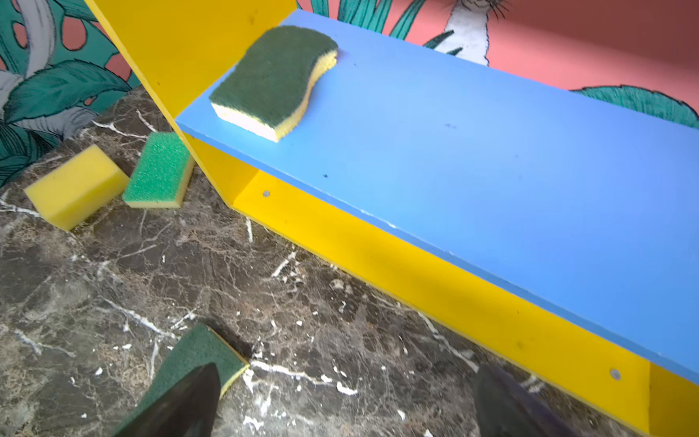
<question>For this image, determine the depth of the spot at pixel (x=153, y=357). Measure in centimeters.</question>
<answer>27.4 centimeters or so.</answer>
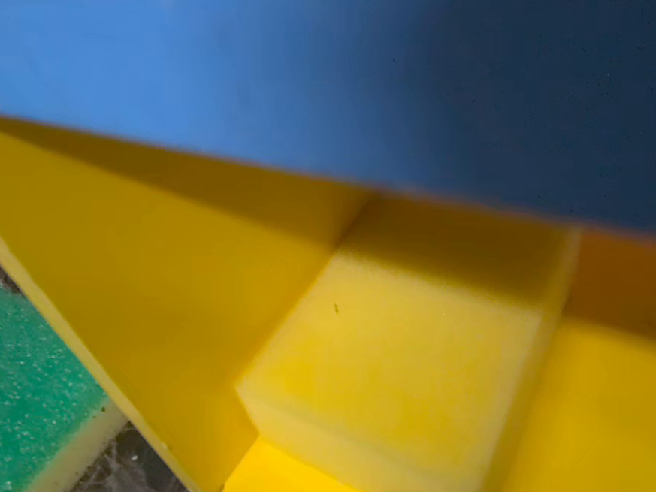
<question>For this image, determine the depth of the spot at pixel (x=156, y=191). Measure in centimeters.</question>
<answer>11.2 centimeters or so.</answer>
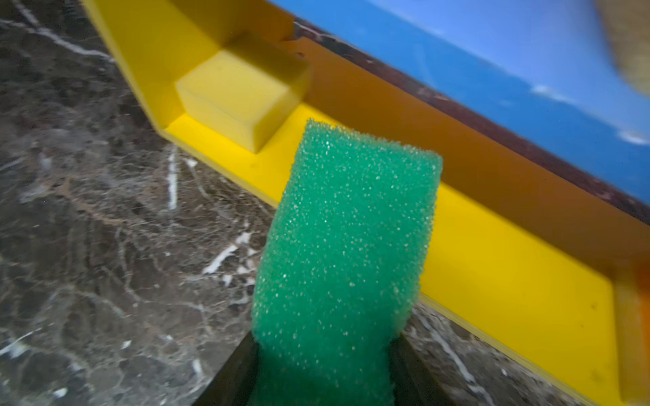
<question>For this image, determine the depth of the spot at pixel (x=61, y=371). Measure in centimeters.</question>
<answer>12.4 centimeters or so.</answer>
